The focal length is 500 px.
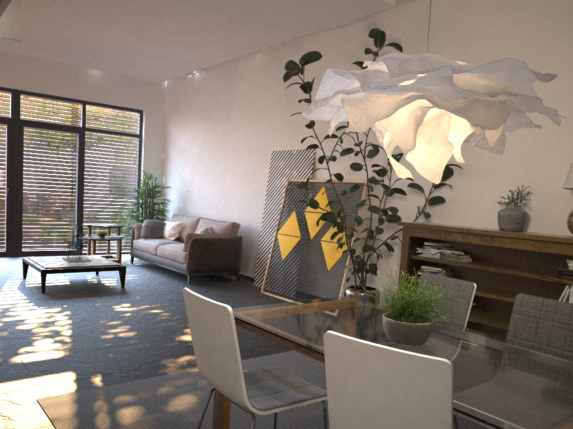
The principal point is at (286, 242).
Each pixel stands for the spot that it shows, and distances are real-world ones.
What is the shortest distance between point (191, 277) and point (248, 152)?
7.15ft

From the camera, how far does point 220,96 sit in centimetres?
848

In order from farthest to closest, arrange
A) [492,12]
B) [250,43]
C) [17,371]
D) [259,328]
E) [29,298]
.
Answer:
[250,43] → [29,298] → [492,12] → [17,371] → [259,328]

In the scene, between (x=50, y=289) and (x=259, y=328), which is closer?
(x=259, y=328)

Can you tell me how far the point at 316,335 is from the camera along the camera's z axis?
231cm

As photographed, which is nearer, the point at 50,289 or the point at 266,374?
the point at 266,374

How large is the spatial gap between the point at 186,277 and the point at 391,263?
3467 millimetres

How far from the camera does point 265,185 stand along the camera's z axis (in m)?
7.51

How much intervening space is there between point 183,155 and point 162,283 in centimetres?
334

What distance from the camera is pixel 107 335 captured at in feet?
14.7

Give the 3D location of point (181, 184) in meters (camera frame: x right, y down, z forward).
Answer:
(-2.06, -1.12, 9.66)

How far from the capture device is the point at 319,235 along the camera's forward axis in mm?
6579

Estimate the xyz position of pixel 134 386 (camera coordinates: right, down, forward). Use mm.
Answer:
(-1032, 984, 3353)

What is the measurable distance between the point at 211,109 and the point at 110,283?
3622 millimetres

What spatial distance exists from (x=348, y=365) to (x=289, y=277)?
4.93 m

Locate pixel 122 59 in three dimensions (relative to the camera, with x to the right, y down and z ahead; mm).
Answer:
(-2678, -2976, 8078)

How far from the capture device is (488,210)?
4731 millimetres

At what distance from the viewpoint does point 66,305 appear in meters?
5.52

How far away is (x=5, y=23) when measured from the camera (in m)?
1.37

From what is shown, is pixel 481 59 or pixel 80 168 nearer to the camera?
pixel 481 59

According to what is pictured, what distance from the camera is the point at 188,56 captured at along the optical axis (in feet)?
25.2

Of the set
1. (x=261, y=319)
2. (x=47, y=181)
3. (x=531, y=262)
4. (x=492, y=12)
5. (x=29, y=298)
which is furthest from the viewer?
(x=47, y=181)

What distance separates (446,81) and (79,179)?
8833 millimetres
